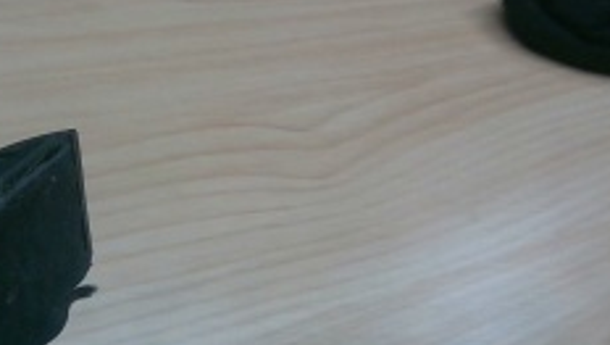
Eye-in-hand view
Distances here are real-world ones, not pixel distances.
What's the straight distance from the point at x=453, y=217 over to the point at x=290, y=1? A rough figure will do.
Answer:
around 152 mm
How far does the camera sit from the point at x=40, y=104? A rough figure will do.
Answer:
around 214 mm
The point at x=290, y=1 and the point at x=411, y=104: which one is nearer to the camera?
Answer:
the point at x=411, y=104
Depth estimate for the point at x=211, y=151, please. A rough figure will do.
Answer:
around 202 mm
